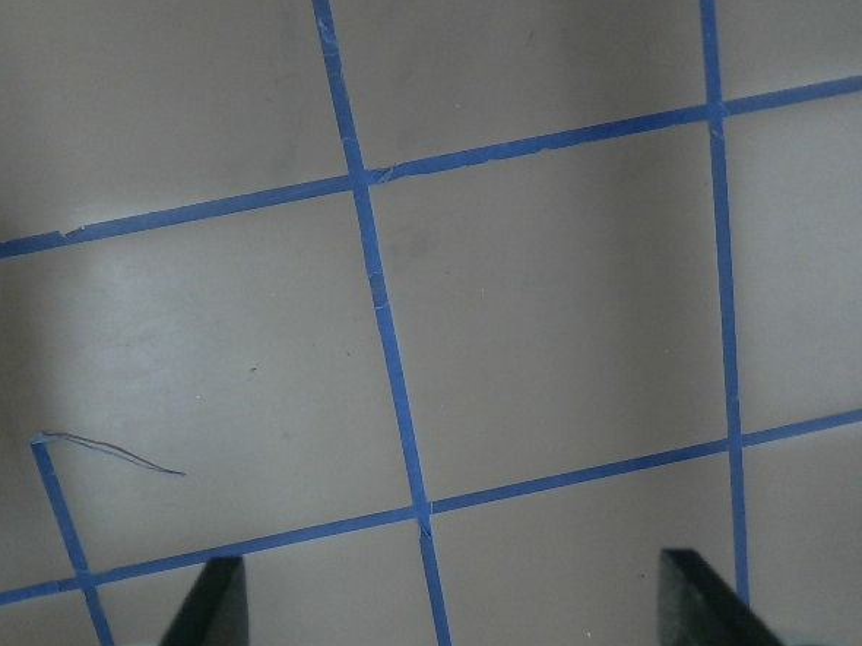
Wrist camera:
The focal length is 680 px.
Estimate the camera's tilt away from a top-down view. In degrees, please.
16 degrees.

